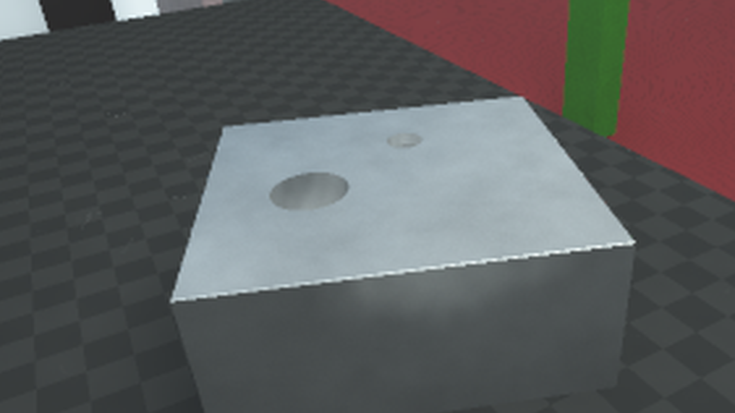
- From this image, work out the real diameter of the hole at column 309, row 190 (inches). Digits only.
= 1.4
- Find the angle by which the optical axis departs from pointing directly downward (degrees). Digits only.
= 60
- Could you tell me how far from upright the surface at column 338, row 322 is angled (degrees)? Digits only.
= 0
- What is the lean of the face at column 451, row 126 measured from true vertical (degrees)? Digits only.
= 90
